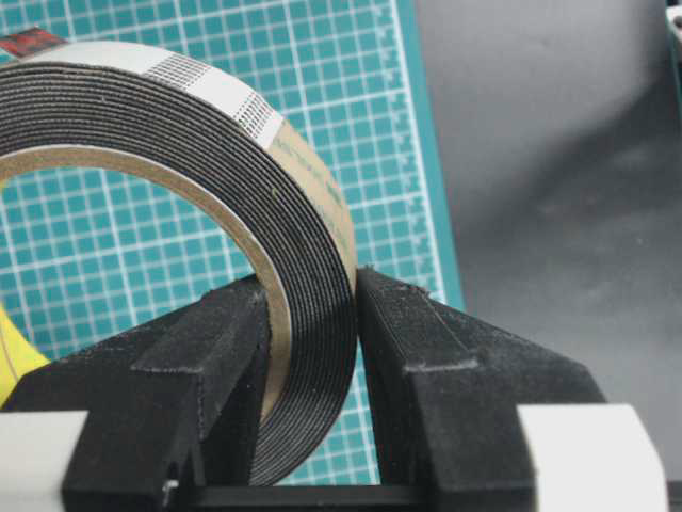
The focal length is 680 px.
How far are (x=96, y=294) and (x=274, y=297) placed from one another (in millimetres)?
216

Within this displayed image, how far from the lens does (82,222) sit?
32.3 centimetres

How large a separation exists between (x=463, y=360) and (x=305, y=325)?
50 mm

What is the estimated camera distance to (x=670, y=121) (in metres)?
0.328

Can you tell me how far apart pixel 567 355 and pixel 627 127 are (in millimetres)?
116

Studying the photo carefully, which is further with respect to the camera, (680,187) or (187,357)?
(680,187)

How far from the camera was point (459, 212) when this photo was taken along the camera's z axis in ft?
1.081

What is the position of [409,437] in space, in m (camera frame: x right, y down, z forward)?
(0.010, 0.024, 0.086)

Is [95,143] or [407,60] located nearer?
[95,143]

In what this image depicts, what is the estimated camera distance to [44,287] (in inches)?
12.79

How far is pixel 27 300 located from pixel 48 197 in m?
0.050

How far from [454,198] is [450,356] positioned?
242 mm

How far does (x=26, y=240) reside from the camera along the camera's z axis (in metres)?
0.322

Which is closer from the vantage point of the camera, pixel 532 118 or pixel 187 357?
pixel 187 357

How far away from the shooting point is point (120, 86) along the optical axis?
11.6 cm

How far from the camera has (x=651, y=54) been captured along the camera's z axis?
32.4cm

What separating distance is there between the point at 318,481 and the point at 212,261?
0.121 m

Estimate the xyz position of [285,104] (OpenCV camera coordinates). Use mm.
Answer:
(-20, -70, 320)

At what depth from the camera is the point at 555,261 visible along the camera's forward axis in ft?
1.098

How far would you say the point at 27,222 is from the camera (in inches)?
12.66

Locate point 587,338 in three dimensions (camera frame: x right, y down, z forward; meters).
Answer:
(0.130, 0.044, 0.340)
